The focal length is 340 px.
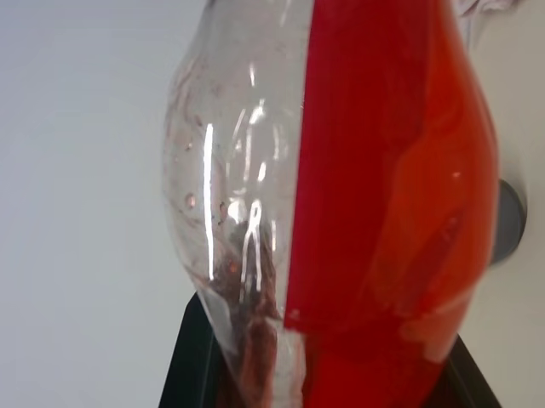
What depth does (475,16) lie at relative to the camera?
42.4 centimetres

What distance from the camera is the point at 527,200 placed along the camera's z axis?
1.006 feet

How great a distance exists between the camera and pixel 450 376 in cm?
6.5

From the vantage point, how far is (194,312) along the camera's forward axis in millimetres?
68

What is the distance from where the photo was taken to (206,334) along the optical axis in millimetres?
64

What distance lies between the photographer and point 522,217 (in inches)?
11.90
